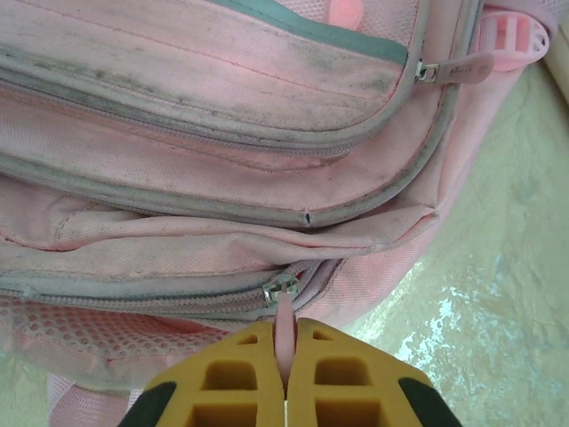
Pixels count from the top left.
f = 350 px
What depth does the camera see the point at x=71, y=371 at?
A) 5.2 cm
B) 24.8 cm
C) 11.4 cm
-> C
What depth does the camera see the point at x=220, y=316 at?
A) 12.4 cm
B) 17.5 cm
-> A
Which object has the greater depth, the point at x=394, y=177 or the point at x=526, y=140?
A) the point at x=526, y=140
B) the point at x=394, y=177
-> A
Estimate the real-world distance between the point at x=526, y=140 and the point at x=71, y=371.
A) 28.0 cm
B) 19.9 cm
-> A
Estimate the camera's range to the point at x=140, y=366.
A) 11.7 cm
B) 5.3 cm
-> A
Hey, which is nearer the camera, the point at x=400, y=366 or the point at x=409, y=288?
A) the point at x=409, y=288
B) the point at x=400, y=366
-> B
Estimate the real-world distance between the point at x=140, y=366 and the point at x=394, y=177.
A) 5.6 cm
B) 11.5 cm
-> B
